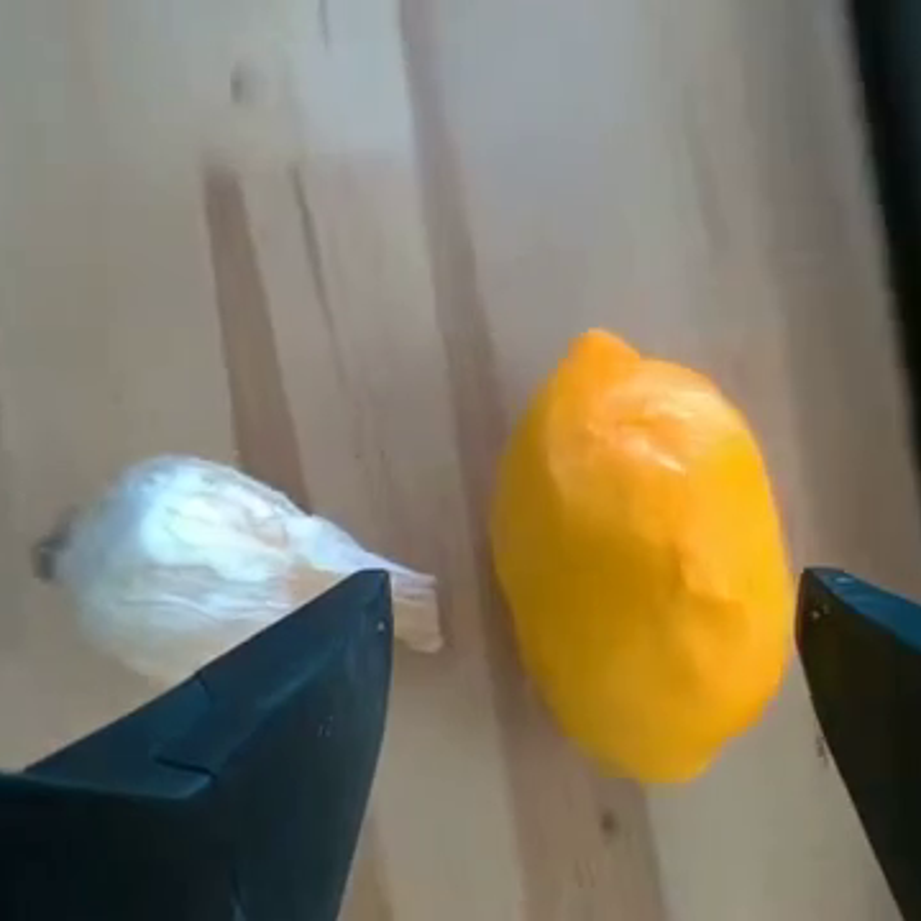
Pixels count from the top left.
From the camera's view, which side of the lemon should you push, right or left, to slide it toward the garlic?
right
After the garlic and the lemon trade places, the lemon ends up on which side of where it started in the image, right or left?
left
